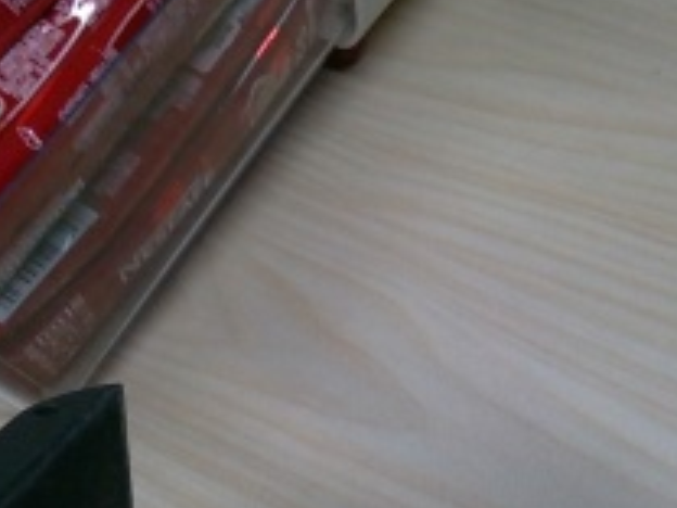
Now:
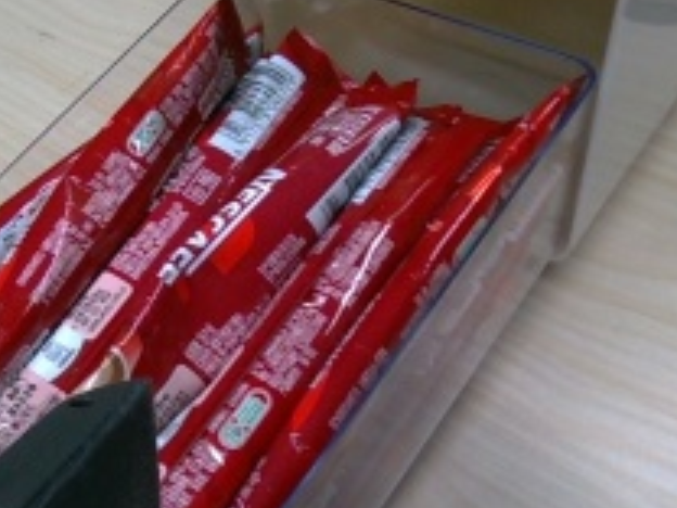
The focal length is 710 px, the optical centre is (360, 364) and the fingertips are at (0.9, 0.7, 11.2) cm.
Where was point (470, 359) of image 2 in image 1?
[252, 120]
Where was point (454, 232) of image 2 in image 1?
out of view
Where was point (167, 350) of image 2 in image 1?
out of view
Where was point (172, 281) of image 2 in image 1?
out of view
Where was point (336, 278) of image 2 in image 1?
out of view
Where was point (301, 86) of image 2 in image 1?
out of view
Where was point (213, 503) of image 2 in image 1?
out of view
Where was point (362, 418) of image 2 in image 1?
[100, 118]
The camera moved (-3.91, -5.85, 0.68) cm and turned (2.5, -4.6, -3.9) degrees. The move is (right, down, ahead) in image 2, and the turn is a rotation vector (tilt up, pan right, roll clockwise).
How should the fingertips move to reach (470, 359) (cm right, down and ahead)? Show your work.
In image 1: (252, 120)
Lens distortion: small
Without the rotation = (252, 120) rotated by (-2.5, 4.6, 3.9) degrees = (326, 151)
Disparity in y = 151 - 359 = -208 px
Pixels from centre = 151 - 364 = -213 px
Depth = (focal length * move down - pixels from centre * move ahead) / disparity = (710 * (-5.85) - (-213) * 0.68) / (-208) = (-4153.5 - (-144.84)) / (-208) = -4008.66 / (-208) = 19.3 cm
Right of the camera = (x - centre x) * depth / focal length = (470 - 360) * 19.3 / 710 = 3.0 cm
Down from the camera = (y - centre y) * depth / focal length = (359 - 364) * 19.3 / 710 = -0.1 cm
From the fingertips = (right, down, depth) - fingertips = (3.0, -0.1, 19.3) - (0.9, 0.7, 11.2) = (2.1, -0.8, 8.1) cm
Between the fingers? no
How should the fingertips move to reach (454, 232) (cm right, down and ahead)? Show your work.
In image 1: out of view, so can't triangulate
Estimated depth ≈ 15.3 cm
Right of the camera = (x - centre x) * depth / focal length = (454 - 360) * 15.3 / 710 = 2.0 cm
Down from the camera = (y - centre y) * depth / focal length = (232 - 364) * 15.3 / 710 = -2.8 cm
From the fingertips = (right, down, depth) - fingertips = (2.0, -2.8, 15.3) - (0.9, 0.7, 11.2) = (1.1, -3.5, 4.1) cm
Between the fingers? no
